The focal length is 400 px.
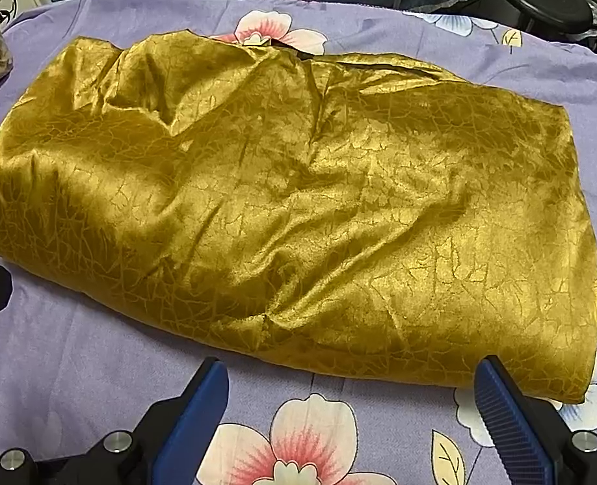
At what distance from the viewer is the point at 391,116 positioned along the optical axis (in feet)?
0.959

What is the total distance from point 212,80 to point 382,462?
0.341 metres

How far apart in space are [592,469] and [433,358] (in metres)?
0.170

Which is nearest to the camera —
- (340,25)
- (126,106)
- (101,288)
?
(101,288)

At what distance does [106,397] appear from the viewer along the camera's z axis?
292 millimetres

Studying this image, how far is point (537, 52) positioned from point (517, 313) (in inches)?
14.31

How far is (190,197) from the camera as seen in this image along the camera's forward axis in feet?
0.821

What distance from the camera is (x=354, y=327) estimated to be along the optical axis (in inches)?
9.16

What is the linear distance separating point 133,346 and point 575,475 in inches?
12.63

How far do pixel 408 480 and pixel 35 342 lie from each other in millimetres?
347

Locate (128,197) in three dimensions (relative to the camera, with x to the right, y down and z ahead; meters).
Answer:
(-0.116, -0.031, 0.253)

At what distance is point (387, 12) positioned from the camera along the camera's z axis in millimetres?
435

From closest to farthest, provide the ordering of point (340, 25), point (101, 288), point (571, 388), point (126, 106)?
point (571, 388)
point (101, 288)
point (126, 106)
point (340, 25)

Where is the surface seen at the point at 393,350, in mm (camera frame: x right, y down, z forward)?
(56, 64, 228)

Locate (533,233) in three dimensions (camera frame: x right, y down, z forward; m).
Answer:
(0.159, -0.007, 0.238)

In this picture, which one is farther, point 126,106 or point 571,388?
point 126,106

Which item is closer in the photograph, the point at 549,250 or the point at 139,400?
the point at 549,250

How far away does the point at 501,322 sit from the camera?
0.700 feet

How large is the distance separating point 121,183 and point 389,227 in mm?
184

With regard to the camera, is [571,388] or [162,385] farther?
[162,385]

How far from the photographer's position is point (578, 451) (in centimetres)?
6.2

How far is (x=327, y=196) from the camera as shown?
26.4 centimetres

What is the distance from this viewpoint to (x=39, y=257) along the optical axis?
0.898 ft
